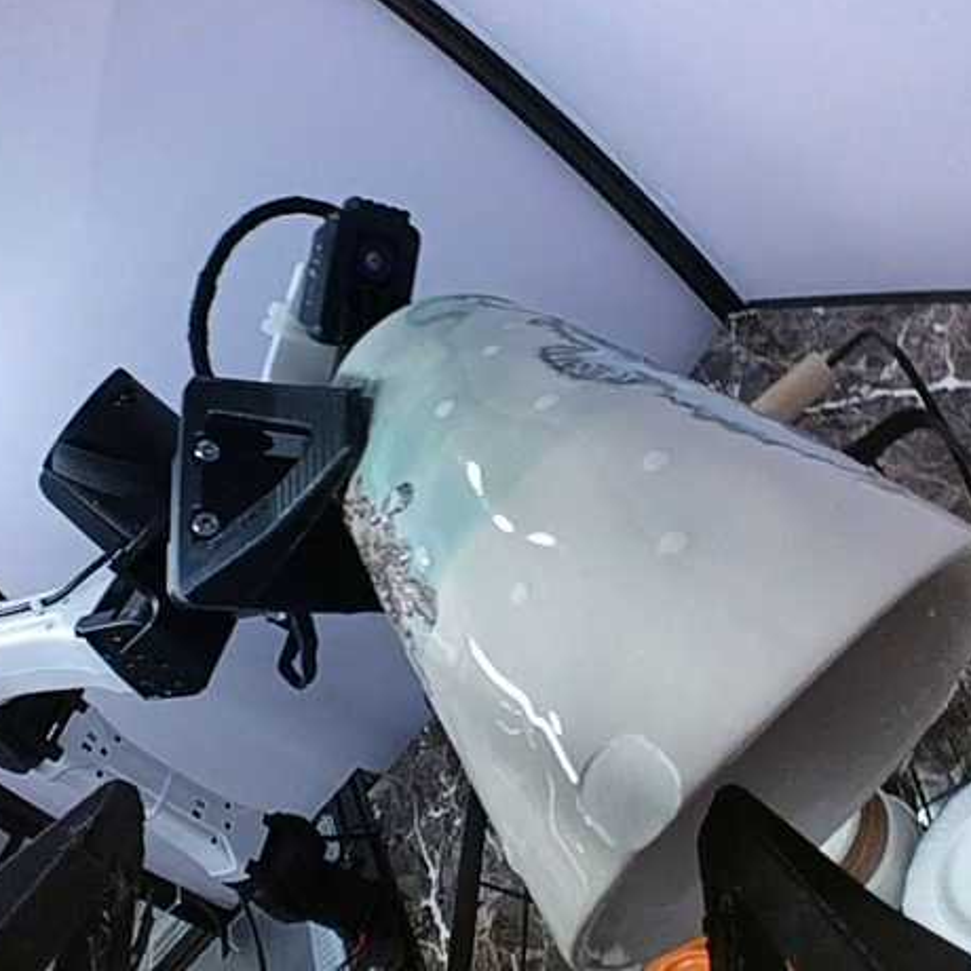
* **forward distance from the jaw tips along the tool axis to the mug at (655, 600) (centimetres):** 0.7
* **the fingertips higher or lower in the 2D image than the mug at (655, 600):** lower
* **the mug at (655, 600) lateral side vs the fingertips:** right
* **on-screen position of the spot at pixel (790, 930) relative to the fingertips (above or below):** below
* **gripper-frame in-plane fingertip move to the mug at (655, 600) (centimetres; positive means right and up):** [2.8, 3.6]
